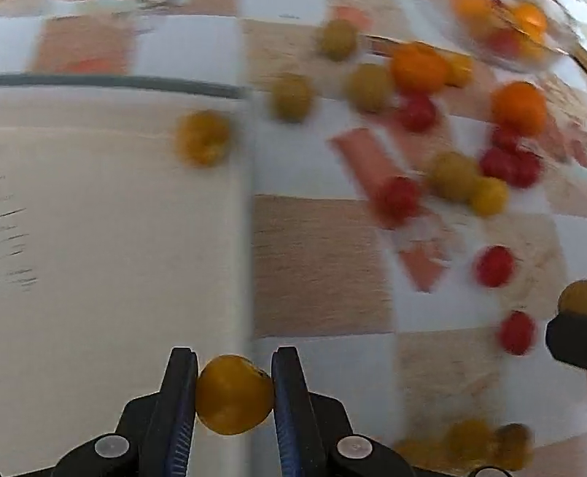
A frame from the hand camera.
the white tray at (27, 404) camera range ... 5.5 in
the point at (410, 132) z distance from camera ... 9.9 in
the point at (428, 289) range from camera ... 8.3 in
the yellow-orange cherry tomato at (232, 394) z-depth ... 4.3 in
